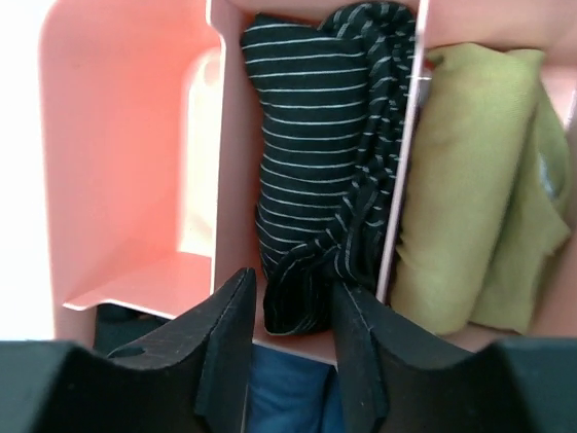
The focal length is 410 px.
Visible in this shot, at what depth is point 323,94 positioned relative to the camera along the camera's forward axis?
0.12m

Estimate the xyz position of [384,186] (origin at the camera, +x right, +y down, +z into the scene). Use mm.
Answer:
(30, -9, 126)

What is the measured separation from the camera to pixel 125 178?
0.17 m

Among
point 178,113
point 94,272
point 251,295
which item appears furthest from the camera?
point 178,113

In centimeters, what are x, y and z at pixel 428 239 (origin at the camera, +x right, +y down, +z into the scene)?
(4.6, 0.7, 13.2)

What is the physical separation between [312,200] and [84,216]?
0.09 m

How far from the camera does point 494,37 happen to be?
121 millimetres

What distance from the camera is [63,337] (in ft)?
0.52

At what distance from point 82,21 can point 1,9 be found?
14.4 centimetres

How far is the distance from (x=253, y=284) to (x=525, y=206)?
0.314ft

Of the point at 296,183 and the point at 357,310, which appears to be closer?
the point at 357,310

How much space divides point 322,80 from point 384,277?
63 millimetres

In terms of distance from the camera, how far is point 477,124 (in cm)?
12.4

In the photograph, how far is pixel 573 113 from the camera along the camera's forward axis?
0.479 ft

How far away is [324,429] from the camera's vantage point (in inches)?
7.01

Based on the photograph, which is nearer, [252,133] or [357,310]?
[357,310]

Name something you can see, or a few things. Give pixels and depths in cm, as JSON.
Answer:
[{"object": "pink divided plastic tray", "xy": [121, 128], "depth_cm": 16.7}]

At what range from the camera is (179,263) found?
0.660 ft
